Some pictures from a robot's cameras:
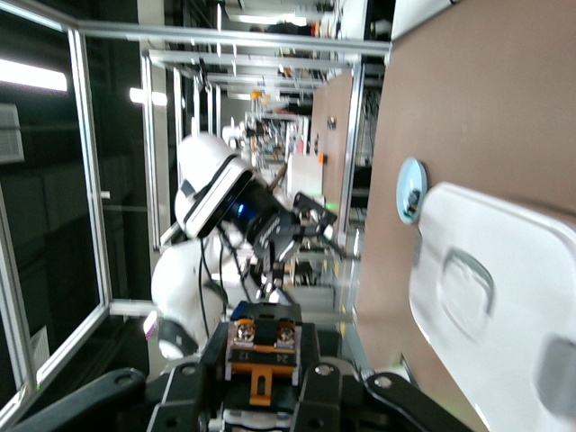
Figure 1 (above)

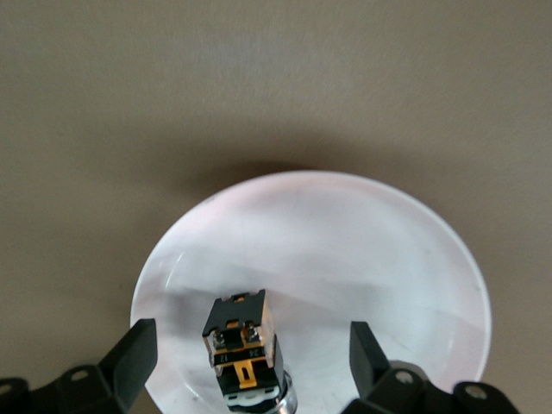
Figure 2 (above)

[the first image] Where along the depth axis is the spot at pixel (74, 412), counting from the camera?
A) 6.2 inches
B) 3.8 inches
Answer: B
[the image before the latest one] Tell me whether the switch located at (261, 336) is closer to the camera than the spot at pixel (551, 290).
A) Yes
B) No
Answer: A
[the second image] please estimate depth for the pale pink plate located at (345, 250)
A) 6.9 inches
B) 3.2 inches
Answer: A
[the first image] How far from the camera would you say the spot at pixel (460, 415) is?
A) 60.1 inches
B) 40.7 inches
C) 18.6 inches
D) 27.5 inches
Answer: D
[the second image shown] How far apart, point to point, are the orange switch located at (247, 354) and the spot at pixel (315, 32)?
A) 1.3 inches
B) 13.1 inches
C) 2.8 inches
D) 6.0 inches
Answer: D
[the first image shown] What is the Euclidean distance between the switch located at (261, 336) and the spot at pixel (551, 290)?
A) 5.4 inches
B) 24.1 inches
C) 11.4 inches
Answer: C
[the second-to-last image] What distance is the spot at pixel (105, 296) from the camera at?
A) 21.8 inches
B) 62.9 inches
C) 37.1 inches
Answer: B
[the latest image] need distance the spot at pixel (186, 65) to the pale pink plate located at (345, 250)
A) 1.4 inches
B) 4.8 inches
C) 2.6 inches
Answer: B
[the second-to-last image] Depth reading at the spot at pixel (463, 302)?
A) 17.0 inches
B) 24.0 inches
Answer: A
